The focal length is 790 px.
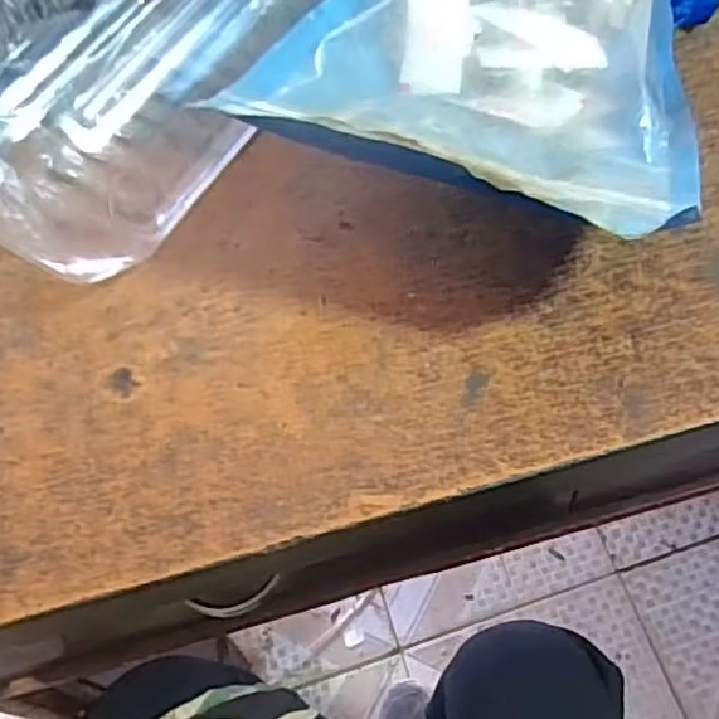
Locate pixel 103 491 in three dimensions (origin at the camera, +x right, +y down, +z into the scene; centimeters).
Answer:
(-8.3, 4.4, 26.3)

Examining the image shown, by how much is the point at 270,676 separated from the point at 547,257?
87.3cm

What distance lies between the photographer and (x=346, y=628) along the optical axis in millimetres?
1035

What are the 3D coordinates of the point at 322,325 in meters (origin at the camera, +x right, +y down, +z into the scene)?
(-0.013, -0.012, 0.287)

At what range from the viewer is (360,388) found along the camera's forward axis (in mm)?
271

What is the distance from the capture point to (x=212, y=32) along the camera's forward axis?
35.2cm

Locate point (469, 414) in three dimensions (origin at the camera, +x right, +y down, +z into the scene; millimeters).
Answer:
(37, 19, 260)

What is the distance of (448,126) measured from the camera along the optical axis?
28.4 centimetres

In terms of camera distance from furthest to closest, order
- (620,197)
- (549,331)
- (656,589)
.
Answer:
(656,589) > (549,331) > (620,197)

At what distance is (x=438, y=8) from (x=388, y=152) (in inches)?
4.29

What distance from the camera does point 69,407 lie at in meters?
0.283

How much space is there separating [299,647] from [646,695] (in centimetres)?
45.1

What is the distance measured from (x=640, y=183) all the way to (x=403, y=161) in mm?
79

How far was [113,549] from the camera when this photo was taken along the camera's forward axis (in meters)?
0.253

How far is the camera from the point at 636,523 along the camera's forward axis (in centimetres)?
105.9

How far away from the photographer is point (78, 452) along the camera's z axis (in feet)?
0.895

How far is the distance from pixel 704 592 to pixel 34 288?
0.963 m

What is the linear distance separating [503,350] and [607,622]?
0.851 m

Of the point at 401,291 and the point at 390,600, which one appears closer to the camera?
the point at 401,291

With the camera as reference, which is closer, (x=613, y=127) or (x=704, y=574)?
(x=613, y=127)

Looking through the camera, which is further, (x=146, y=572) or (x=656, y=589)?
(x=656, y=589)

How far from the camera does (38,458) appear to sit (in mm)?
274

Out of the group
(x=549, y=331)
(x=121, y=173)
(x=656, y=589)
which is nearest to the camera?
(x=549, y=331)
